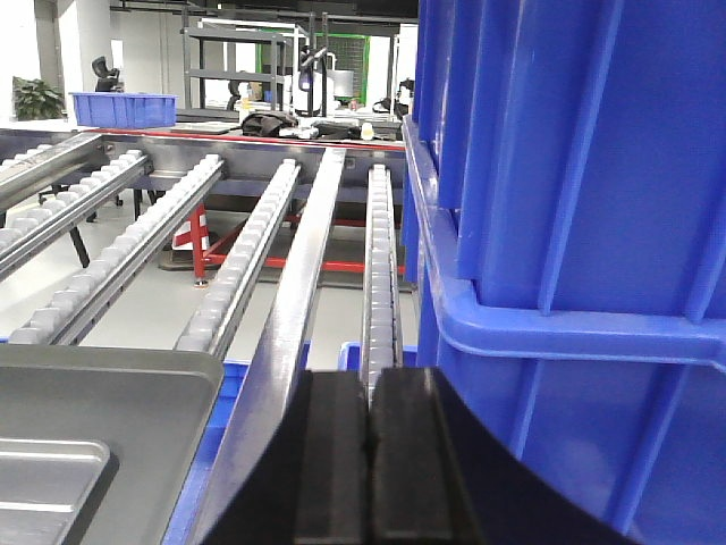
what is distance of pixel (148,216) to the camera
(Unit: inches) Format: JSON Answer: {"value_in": 33.4}
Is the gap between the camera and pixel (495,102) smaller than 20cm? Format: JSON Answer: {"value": false}
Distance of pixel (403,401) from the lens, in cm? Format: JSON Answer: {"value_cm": 9.6}
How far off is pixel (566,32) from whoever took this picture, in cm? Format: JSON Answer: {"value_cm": 20.8}
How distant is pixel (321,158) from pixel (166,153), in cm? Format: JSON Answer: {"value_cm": 27.9}
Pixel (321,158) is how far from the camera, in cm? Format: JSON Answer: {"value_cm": 104.0}
